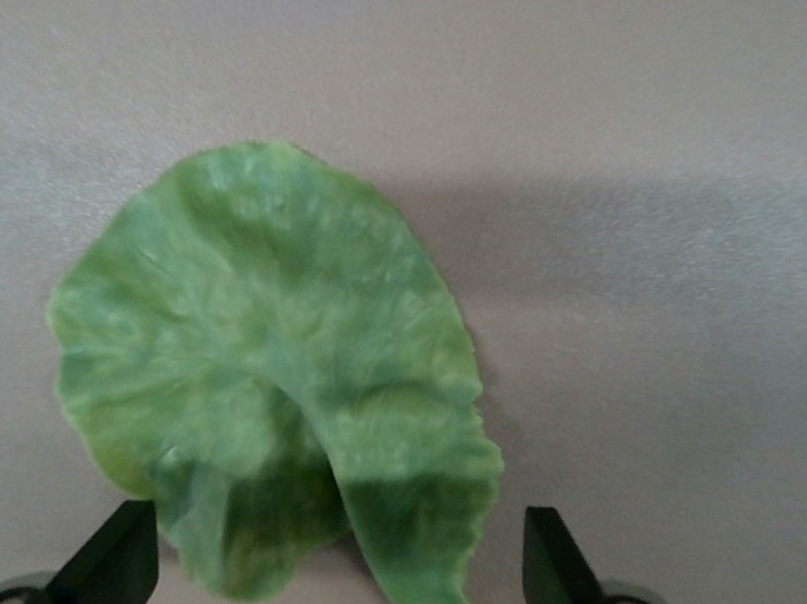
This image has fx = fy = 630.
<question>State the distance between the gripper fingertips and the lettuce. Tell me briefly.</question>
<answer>Around 4.3 cm to the lettuce.</answer>
